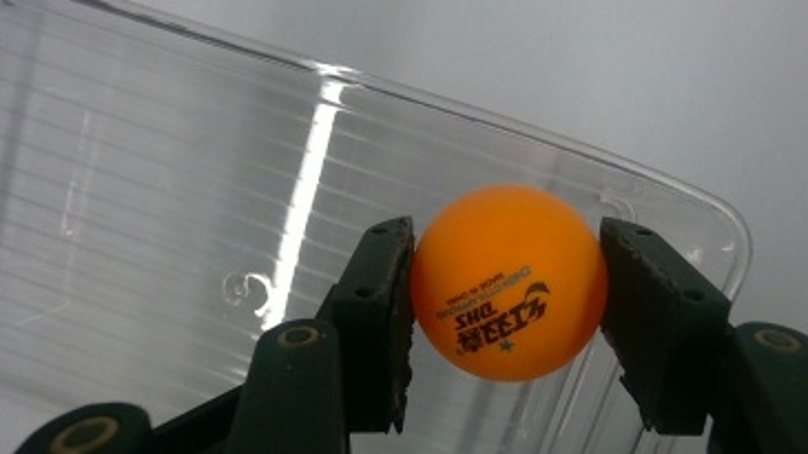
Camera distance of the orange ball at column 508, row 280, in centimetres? Depth: 7.5 cm.
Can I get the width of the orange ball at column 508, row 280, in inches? Around 1.3 in across.
